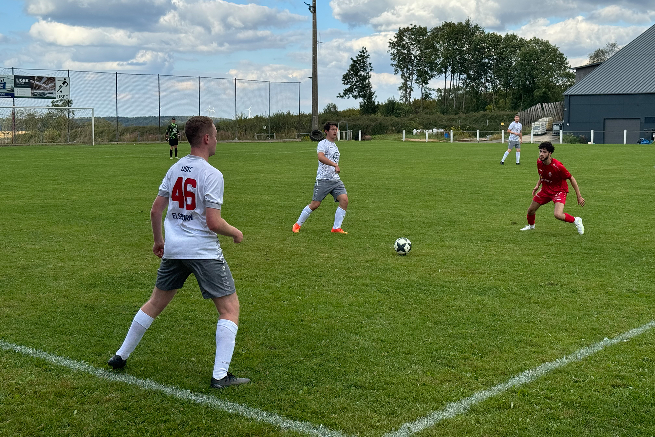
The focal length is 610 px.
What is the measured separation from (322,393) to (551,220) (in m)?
7.92

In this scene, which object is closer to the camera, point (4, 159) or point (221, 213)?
point (221, 213)

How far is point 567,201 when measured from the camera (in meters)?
13.1

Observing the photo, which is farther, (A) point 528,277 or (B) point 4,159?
(B) point 4,159

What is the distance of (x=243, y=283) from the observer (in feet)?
22.4

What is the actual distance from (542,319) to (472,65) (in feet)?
258

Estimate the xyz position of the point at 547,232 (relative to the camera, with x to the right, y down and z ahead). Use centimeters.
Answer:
(352, 23, 970)

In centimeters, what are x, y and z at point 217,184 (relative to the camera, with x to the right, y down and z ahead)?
(-72, -22, 397)

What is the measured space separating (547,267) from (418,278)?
171cm

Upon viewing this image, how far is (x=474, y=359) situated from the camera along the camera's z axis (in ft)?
15.0

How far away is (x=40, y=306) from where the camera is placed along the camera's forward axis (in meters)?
5.87

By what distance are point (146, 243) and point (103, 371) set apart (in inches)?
188

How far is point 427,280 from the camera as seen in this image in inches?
271

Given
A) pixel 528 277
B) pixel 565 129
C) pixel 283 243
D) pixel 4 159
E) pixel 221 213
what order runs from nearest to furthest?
1. pixel 528 277
2. pixel 283 243
3. pixel 221 213
4. pixel 4 159
5. pixel 565 129

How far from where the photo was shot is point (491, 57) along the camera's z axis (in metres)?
78.1

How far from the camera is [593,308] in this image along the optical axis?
5766 mm

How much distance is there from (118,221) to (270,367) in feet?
23.9

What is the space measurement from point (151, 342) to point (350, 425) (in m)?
2.10

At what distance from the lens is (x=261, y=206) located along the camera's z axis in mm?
12844

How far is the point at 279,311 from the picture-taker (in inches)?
228

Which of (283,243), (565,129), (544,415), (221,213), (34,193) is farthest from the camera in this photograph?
(565,129)

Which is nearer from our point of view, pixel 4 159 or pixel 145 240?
pixel 145 240

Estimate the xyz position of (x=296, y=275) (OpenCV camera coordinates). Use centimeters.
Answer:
(-36, 68, 717)
